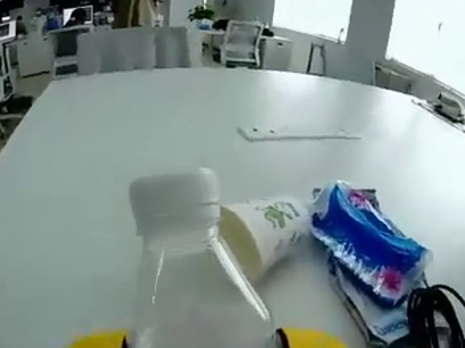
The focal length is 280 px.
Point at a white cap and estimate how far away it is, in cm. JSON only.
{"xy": [187, 197], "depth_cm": 8.3}
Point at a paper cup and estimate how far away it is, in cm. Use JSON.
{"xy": [260, 228], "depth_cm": 21.3}
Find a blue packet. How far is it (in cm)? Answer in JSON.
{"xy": [372, 252], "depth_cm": 24.1}
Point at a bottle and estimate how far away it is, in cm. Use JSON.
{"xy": [202, 336], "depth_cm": 8.1}
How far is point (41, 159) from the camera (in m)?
0.39
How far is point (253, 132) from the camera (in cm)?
49.0
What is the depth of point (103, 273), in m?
0.24
